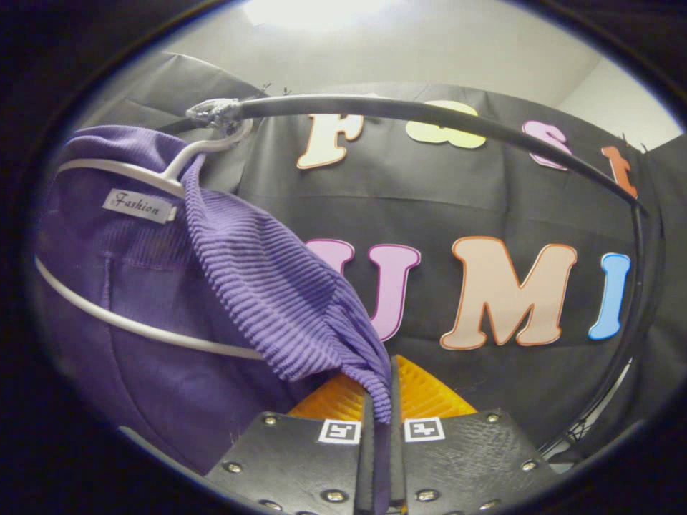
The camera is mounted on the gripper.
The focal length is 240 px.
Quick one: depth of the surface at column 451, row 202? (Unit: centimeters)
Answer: It's 50.4 centimeters away.
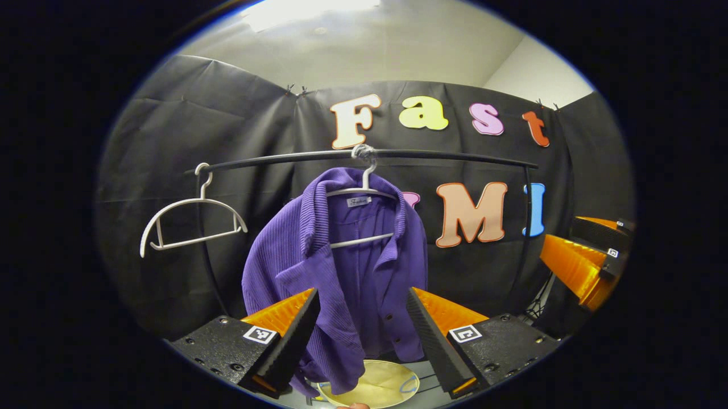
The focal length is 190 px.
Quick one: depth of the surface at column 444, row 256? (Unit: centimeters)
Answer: It's 66.7 centimeters away.
